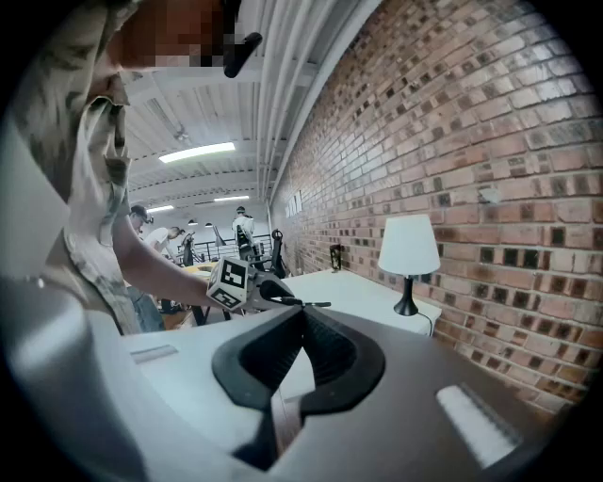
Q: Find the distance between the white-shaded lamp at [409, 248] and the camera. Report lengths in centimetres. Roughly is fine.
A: 36 centimetres.
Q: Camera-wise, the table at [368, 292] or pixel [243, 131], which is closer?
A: The table at [368, 292].
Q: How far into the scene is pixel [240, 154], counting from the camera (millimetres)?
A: 2617 millimetres.
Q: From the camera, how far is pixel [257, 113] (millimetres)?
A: 1747 millimetres.
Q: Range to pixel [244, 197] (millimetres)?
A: 4443 millimetres.
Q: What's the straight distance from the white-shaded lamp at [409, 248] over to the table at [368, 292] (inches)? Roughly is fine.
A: 14 inches.
